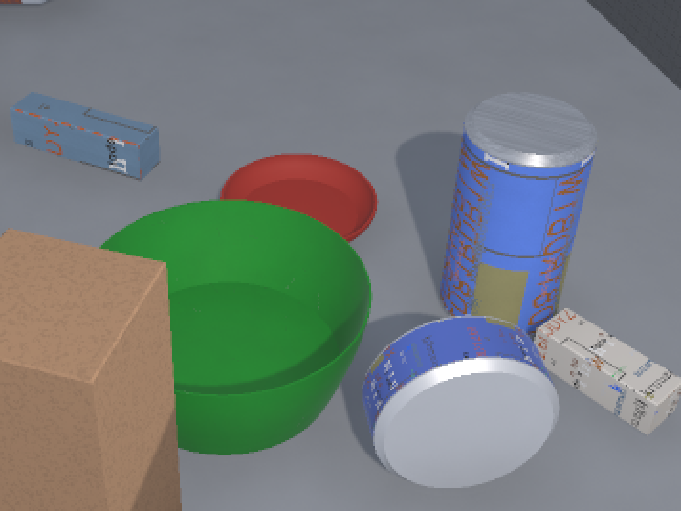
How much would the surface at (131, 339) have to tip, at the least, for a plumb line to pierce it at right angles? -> around 89°
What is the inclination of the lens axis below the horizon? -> around 40°
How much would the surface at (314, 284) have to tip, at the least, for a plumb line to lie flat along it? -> around 17°
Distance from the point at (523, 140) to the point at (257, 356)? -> around 0.176 meters
